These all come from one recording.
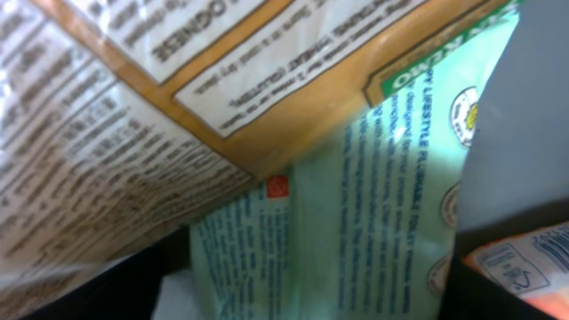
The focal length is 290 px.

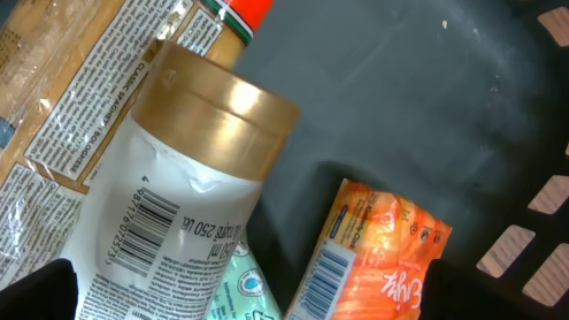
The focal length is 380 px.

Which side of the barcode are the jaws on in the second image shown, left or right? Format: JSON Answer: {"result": "right"}
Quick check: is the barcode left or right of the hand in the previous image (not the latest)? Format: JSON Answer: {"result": "right"}
